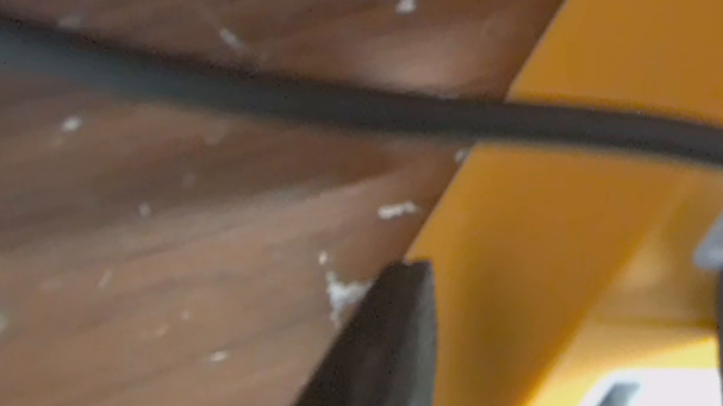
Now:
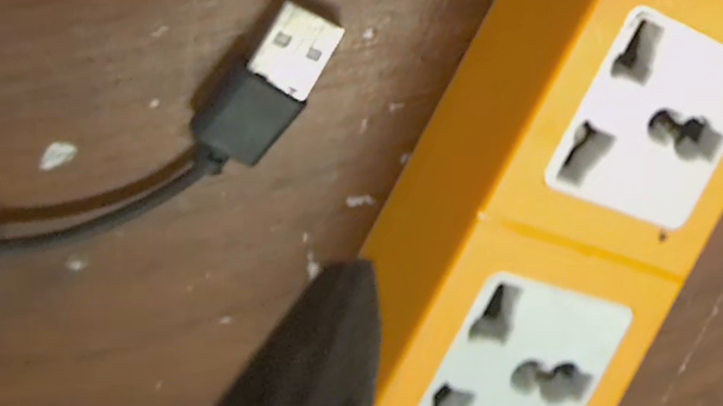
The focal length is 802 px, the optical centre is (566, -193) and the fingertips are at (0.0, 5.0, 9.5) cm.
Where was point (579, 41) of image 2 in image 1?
out of view
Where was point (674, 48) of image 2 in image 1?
out of view
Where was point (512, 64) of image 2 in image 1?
[648, 69]
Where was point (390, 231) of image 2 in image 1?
[443, 237]
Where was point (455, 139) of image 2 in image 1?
[547, 161]
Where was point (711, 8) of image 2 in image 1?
out of view
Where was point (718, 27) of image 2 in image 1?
out of view
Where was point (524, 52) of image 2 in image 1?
[671, 55]
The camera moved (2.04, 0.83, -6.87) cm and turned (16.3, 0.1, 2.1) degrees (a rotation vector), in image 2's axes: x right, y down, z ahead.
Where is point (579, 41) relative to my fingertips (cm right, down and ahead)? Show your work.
In image 1: out of view, so can't triangulate
Depth by eye: about 14.1 cm
Right of the camera: about 0.2 cm
Down from the camera: about 3.8 cm
Offset = (right, down, depth) - fingertips = (0.2, 3.8, 14.1) - (0.0, 5.0, 9.5) = (0.2, -1.2, 4.6) cm
Between the fingers? no
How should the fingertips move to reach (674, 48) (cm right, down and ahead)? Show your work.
In image 1: out of view, so can't triangulate
Depth by eye: about 14.9 cm
Right of the camera: about 2.0 cm
Down from the camera: about 4.2 cm
Offset = (right, down, depth) - fingertips = (2.0, 4.2, 14.9) - (0.0, 5.0, 9.5) = (2.0, -0.8, 5.4) cm
Between the fingers? no
